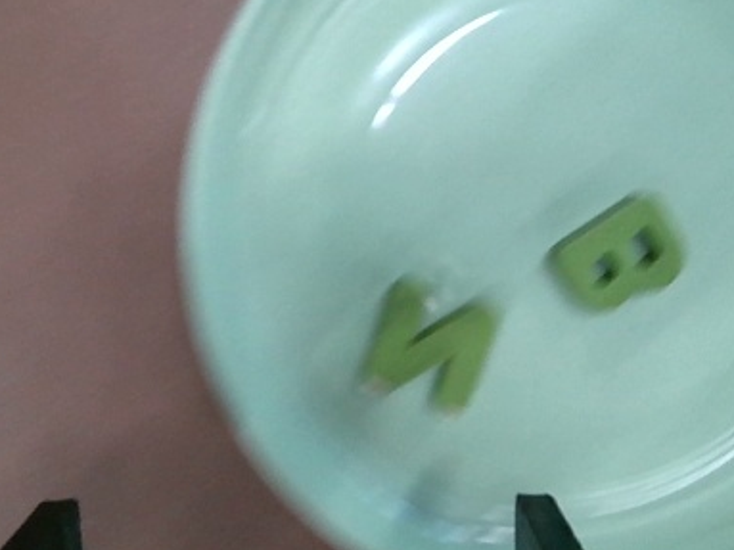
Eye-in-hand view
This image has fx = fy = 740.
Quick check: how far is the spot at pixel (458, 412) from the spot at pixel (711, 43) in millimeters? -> 118 millimeters
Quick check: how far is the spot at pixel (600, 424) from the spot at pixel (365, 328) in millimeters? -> 72 millimeters
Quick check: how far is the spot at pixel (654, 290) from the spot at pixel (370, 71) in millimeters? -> 94 millimeters
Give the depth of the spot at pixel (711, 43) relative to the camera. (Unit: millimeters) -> 191 millimeters
